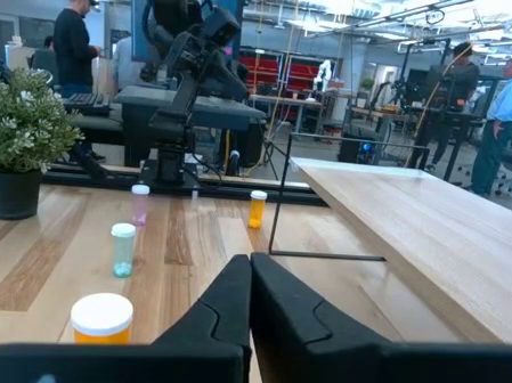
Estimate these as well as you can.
If you cut the picture in two and binned the half without the white cap at (102,312), which half, right or left, did you bin?
[1] right
[2] left
1
If the white cap at (102,312) were slid left in the camera's view with the gripper held still, would the two get closer?
[1] yes
[2] no
2
